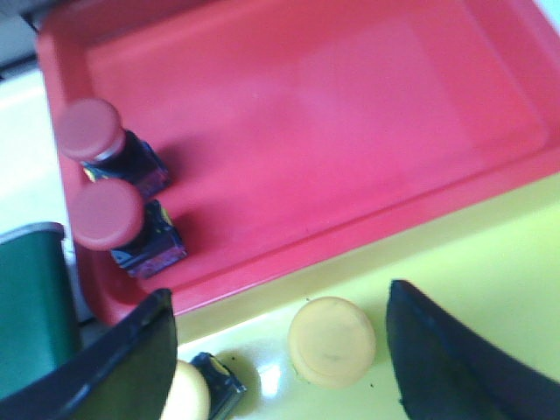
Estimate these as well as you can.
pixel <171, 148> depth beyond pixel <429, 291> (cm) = 5.4
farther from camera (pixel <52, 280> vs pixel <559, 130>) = pixel <559, 130>
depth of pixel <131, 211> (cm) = 22.0
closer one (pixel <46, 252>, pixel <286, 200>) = pixel <46, 252>
